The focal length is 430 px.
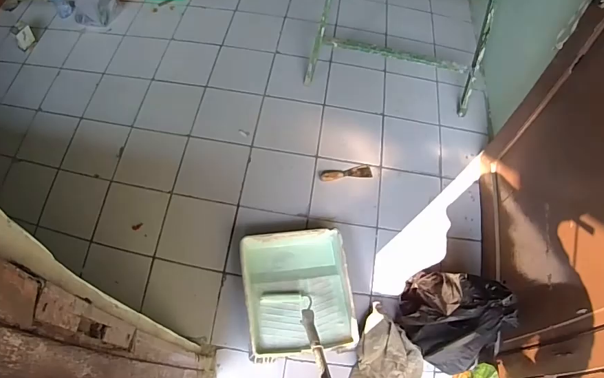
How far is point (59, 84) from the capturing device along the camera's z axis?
4.604 feet

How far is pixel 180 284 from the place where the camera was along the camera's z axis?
45.41 inches

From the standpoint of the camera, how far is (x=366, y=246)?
4.087 feet

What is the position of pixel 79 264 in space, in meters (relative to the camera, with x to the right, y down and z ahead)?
(-0.667, 0.240, 1.136)

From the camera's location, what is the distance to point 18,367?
185 millimetres

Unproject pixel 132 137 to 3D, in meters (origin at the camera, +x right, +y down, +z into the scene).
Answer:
(-0.577, -0.165, 1.352)

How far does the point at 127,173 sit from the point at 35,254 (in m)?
1.09

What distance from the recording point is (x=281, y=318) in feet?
3.66

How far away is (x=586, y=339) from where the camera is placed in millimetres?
678

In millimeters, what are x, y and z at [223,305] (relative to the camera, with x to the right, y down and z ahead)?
(-220, 332, 1155)

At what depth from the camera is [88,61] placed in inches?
58.20

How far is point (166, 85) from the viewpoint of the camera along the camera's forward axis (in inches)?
57.95

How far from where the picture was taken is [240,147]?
1.37 metres

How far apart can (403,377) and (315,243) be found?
467 mm
